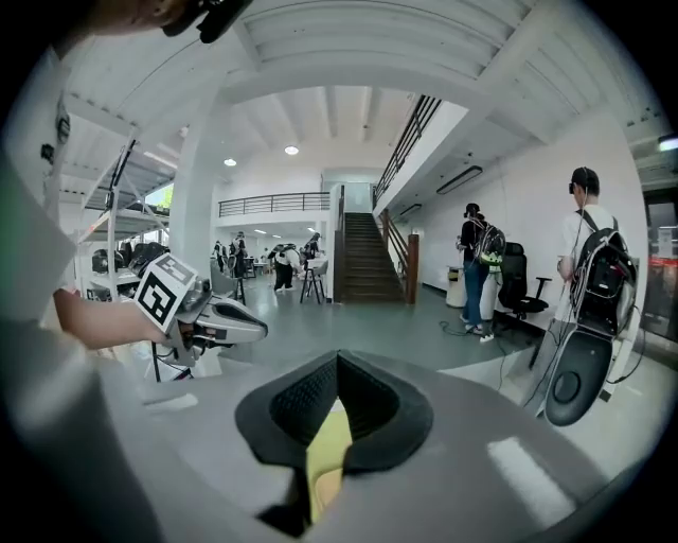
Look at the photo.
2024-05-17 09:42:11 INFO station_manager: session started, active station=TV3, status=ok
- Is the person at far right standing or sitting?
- Standing
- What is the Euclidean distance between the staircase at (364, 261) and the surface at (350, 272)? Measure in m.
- 0.57 meters
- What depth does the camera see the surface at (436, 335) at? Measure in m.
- 1.61 meters
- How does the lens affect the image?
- The wide fisheye lens bends straight lines and leaves the corners dark.
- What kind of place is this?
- It is a large, white-walled indoor hall with a high ceiling and an upper level.
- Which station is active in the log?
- The active station is TV3.
